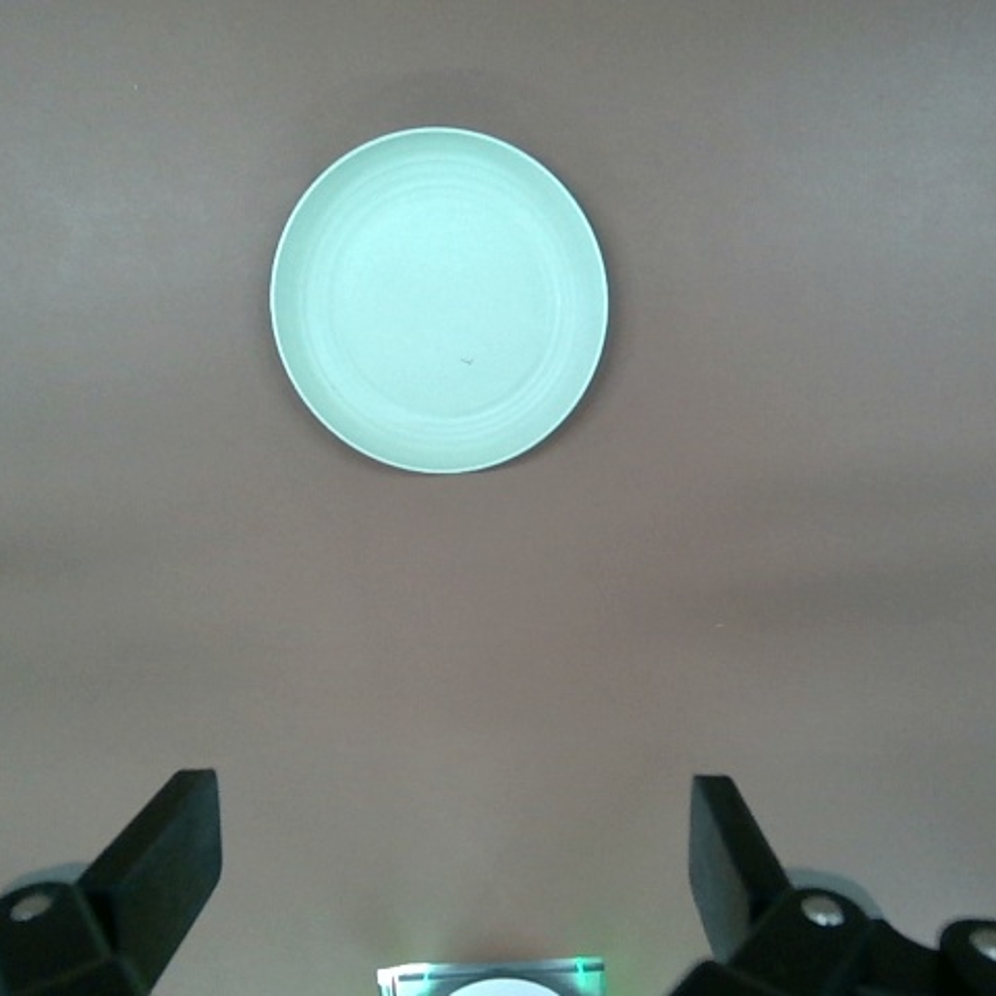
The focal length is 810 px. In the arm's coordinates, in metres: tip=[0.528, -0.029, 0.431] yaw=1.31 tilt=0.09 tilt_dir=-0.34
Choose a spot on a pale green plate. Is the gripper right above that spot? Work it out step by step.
Pale green plate: at (438, 281)
Going straight down, the gripper lands at: (498, 467)
Gap right in the picture: about -0.040 m
Gap up in the picture: about 0.128 m
Picture right, in the arm's axes = (cos(yaw), sin(yaw)) = (cos(1.31), sin(1.31)) = (0.258, 0.966)
Picture up, in the arm's axes = (-sin(yaw), cos(yaw)) = (-0.966, 0.258)
Move = gap right * picture right + gap up * picture up = -0.040 * (0.258, 0.966) + 0.128 * (-0.966, 0.258) = (-0.134, -0.006) m
New position = tip + move = (0.528, -0.029) + (-0.134, -0.006) = (0.394, -0.035) m
Distance to move = sqrt((-0.134)^2 + (-0.006)^2) = 0.134 m
Lined up (within 0.02 m)? 0.134 >= 0.02, so no
